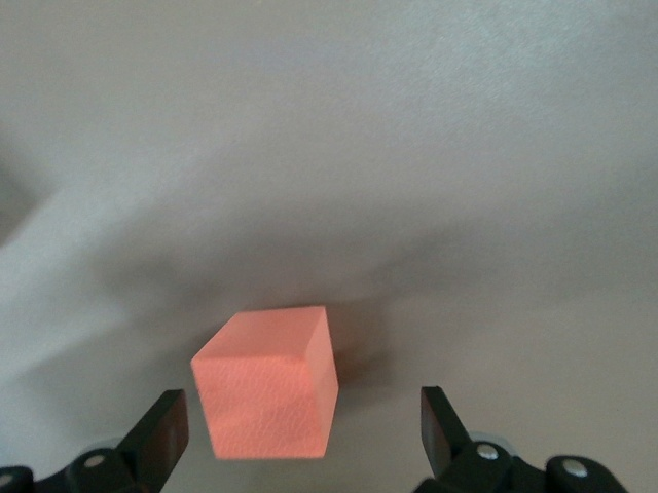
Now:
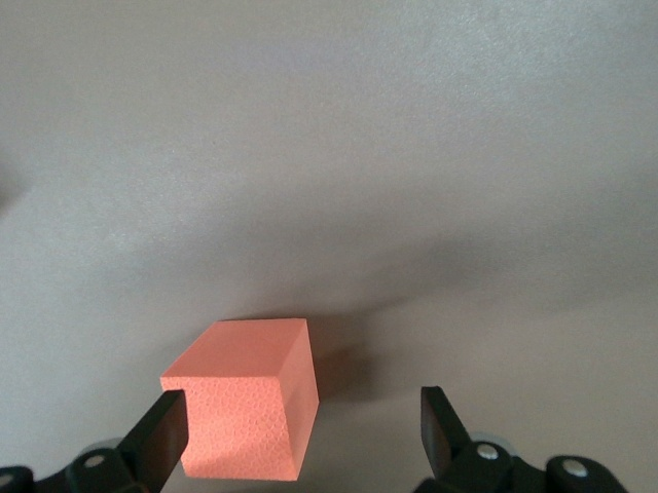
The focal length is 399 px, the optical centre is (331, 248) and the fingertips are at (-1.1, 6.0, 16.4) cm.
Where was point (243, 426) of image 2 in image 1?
[271, 405]
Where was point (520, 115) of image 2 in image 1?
[522, 104]
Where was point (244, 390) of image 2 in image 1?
[271, 371]
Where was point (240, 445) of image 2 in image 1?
[268, 424]
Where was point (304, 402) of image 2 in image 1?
[326, 383]
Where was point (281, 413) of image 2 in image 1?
[307, 392]
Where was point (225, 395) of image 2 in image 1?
[254, 376]
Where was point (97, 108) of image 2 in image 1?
[122, 111]
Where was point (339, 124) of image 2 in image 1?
[353, 119]
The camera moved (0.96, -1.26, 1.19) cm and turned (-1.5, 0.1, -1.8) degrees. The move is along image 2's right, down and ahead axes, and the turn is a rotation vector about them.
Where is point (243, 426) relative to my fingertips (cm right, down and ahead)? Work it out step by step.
Same point in image 1: (271, 405)
Lens distortion: small
Without the rotation = (271, 405) rotated by (1.5, -0.1, 1.8) degrees = (266, 391)
Disparity in y = 391 − 426 = -35 px
Pixels from centre = 391 − 248 = 143 px
Depth = (focal length × move down − pixels from centre × move ahead) / disparity = (399 × (-1.26) − 143 × 1.19) / (-35) = (-502.74 − 170.17) / (-35) = -672.91 / (-35) = 19.2 cm
Right of the camera = (x − centre x) × depth / focal length = (243 − 331) × 19.2 / 399 = -4.2 cm
Down from the camera = (y − centre y) × depth / focal length = (426 − 248) × 19.2 / 399 = 8.6 cm
Offset = (right, down, depth) − fingertips = (-4.2, 8.6, 19.2) − (-1.1, 6.0, 16.4) = (-3.1, 2.6, 2.8) cm
Between the fingers? no
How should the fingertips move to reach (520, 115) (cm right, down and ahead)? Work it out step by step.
Same point in image 1: (522, 104)
Lens distortion: small
Without the rotation = (522, 104) rotated by (1.5, -0.1, 1.8) degrees = (528, 98)
Disparity in y = 98 − 115 = -17 px
Pixels from centre = 98 − 248 = -150 px
Depth = (focal length × move down − pixels from centre × move ahead) / disparity = (399 × (-1.26) − (-150) × 1.19) / (-17) = (-502.74 − (-178.5)) / (-17) = -324.24 / (-17) = 19.1 cm
Right of the camera = (x − centre x) × depth / focal length = (520 − 331) × 19.1 / 399 = 9.0 cm
Down from the camera = (y − centre y) × depth / focal length = (115 − 248) × 19.1 / 399 = -6.4 cm
Offset = (right, down, depth) − fingertips = (9.0, -6.4, 19.1) − (-1.1, 6.0, 16.4) = (10.1, -12.4, 2.7) cm
Between the fingers? no
